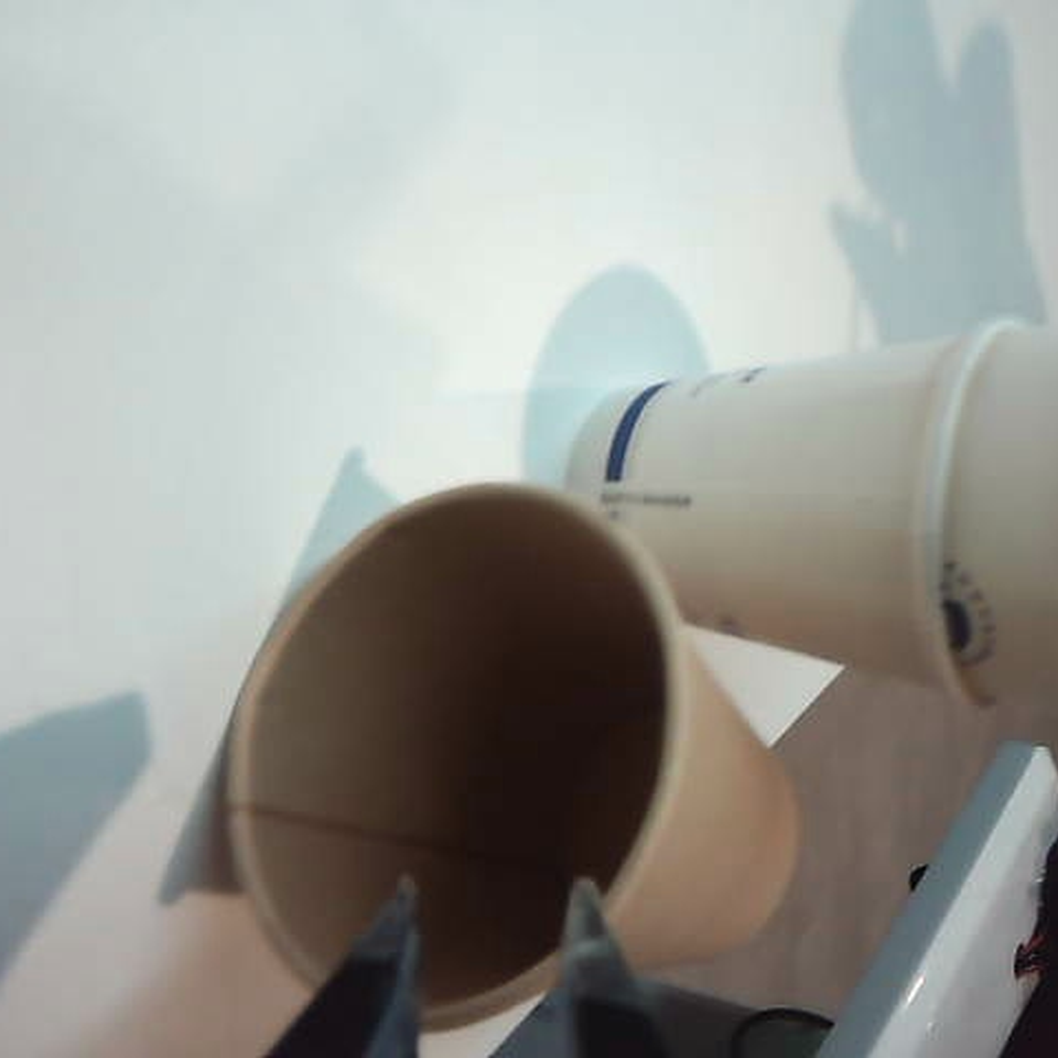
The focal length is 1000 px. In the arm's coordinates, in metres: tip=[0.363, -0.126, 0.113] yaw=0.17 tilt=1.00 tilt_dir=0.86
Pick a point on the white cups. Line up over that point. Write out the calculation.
White cups: pixel (907, 519)
Where the gripper would land: (102, 806)
Error right in the image ≈ 0.091 m
Error up in the image ≈ 0.045 m
Image right, in the arm's axes = (cos(yaw), sin(yaw)) = (cos(0.17), sin(0.17)) = (0.986, 0.169)
Image up, in the arm's axes = (-sin(yaw), cos(yaw)) = (-0.169, 0.986)
Move = error right · image right + error up · image up = 0.091 · (0.986, 0.169) + 0.045 · (-0.169, 0.986) = (0.082, 0.060) m
New position = tip + move = (0.363, -0.126) + (0.082, 0.060) = (0.445, -0.066) m
Length of the move = √(0.082² + 0.060²) = 0.102 m
Already lined up (within 0.02 m)? 0.102 ≥ 0.02, so no
